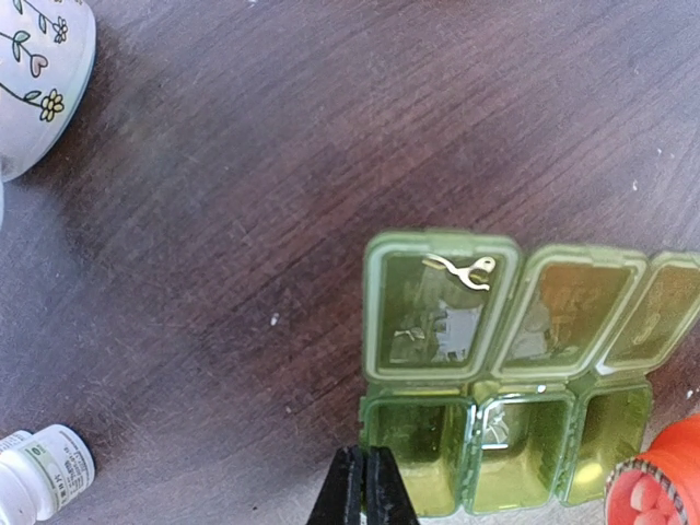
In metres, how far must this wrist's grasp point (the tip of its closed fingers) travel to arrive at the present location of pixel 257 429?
0.037

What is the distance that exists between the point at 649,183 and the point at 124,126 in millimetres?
189

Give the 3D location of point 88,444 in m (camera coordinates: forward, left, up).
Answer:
(0.110, 0.109, -0.069)

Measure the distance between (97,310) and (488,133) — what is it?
14.4 centimetres

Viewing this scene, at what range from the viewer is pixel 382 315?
0.234ft

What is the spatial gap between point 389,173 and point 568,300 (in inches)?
2.43

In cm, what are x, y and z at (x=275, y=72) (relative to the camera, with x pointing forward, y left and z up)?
(10.4, 2.7, 6.4)

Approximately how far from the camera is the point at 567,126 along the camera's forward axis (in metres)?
0.103

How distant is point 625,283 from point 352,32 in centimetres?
10.7

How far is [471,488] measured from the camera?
8.6 cm

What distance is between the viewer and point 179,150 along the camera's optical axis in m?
0.105

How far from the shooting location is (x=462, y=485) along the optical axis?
3.41 inches

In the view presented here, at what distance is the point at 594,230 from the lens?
0.104 meters

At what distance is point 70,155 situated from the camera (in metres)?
0.106

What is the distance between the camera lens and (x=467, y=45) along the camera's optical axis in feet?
0.335

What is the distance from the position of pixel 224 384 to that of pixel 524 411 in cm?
9.4

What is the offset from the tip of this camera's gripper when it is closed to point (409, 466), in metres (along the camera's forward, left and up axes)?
(0.005, -0.014, -0.004)

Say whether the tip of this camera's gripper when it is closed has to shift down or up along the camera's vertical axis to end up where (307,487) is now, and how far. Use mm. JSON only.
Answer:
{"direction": "down", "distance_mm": 19}

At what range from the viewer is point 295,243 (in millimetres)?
105

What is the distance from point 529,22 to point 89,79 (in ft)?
0.552

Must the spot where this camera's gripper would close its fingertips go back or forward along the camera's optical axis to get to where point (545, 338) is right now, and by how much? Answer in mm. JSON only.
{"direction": "back", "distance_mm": 20}

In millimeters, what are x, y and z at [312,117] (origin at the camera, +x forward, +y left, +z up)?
(104, 14, 47)
